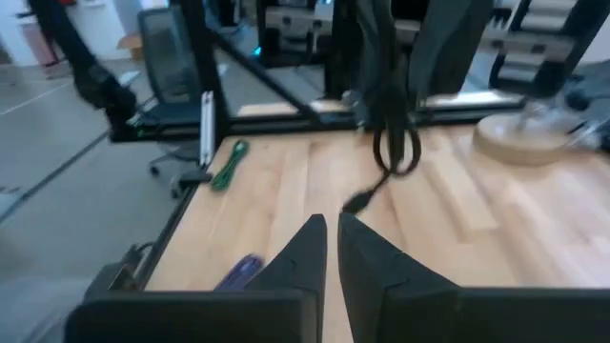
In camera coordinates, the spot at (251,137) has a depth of 0.71 metres.
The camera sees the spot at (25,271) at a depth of 1.50 metres.
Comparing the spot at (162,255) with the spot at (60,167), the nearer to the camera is the spot at (162,255).
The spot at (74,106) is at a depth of 3.47 metres.
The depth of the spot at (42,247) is 1.62 metres.
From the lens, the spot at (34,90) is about 4.13 metres away.
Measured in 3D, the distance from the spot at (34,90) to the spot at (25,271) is 3.82 metres.
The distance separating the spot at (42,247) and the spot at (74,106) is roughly 2.49 metres.
